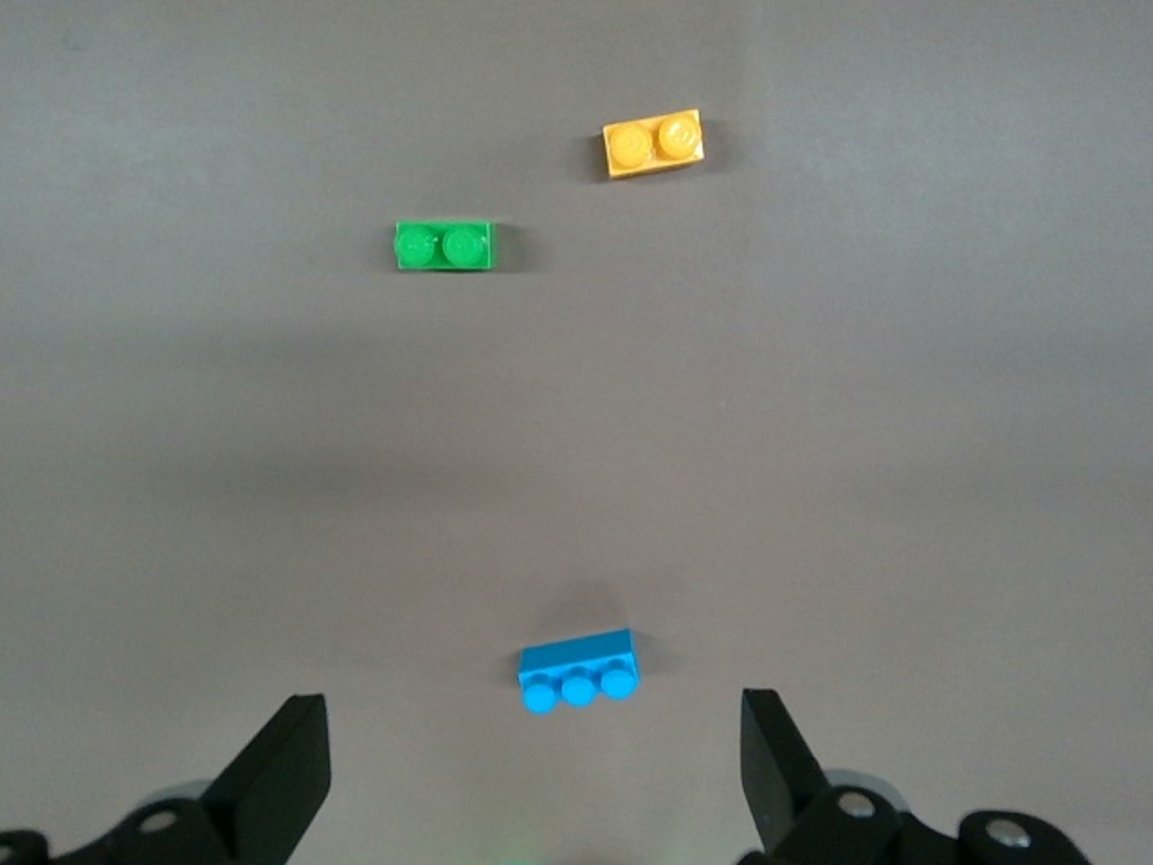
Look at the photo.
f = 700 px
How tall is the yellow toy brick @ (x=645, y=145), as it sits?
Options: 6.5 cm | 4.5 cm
4.5 cm
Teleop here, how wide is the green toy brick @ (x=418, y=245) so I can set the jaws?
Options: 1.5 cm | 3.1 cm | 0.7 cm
3.1 cm
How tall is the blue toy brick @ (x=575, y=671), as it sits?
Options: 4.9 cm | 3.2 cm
4.9 cm
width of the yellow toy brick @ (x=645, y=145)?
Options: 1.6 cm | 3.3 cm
3.3 cm
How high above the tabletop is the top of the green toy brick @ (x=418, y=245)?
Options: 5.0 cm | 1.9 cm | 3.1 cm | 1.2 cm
5.0 cm
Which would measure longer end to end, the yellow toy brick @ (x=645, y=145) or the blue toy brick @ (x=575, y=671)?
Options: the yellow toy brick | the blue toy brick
the blue toy brick
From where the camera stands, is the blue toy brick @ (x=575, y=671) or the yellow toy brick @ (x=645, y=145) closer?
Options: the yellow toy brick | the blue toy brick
the yellow toy brick
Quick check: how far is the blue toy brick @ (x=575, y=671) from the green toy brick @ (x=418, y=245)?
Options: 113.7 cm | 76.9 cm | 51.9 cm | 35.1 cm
35.1 cm
